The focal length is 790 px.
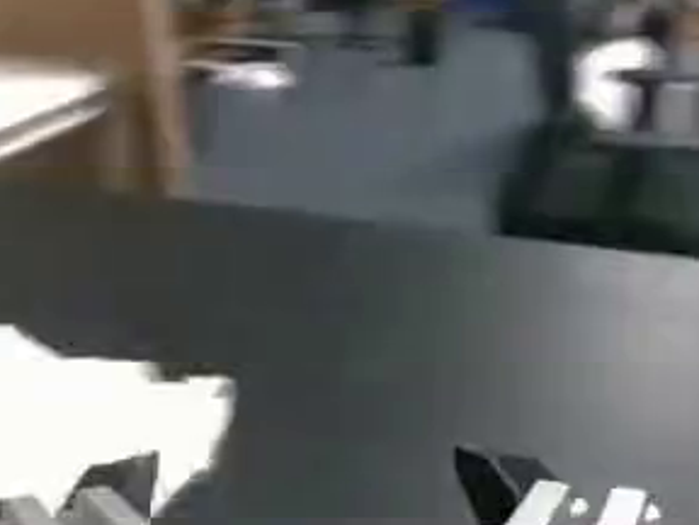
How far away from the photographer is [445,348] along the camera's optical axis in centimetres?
46.3

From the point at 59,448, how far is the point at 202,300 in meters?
0.184

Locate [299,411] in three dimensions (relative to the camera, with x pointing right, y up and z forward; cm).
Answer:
(-2.6, -7.7, 40.4)

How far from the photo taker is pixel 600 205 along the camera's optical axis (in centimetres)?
152.1

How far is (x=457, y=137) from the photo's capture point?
12.899 ft

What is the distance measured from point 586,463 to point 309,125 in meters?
3.814

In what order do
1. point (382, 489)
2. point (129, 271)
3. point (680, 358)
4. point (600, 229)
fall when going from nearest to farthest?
point (382, 489) → point (680, 358) → point (129, 271) → point (600, 229)

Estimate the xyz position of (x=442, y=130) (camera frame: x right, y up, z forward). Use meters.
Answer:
(0.457, 0.663, 4.061)

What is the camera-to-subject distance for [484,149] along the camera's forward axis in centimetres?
376.9

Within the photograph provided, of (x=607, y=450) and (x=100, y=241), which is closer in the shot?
(x=607, y=450)

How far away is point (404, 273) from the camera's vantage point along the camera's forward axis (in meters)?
0.555

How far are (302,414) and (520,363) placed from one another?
129 millimetres

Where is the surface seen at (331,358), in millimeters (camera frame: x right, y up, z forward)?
(-12, -55, 453)

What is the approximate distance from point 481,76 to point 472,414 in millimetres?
4940

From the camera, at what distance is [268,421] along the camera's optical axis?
397 millimetres

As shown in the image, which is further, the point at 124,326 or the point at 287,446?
the point at 124,326

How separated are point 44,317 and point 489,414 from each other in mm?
284

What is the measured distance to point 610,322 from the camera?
19.49 inches

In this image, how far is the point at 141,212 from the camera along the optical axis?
0.661 meters

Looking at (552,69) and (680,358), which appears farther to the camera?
(552,69)

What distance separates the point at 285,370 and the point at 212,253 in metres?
0.173

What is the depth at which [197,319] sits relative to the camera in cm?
49.4

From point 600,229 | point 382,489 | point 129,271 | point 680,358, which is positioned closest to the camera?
point 382,489
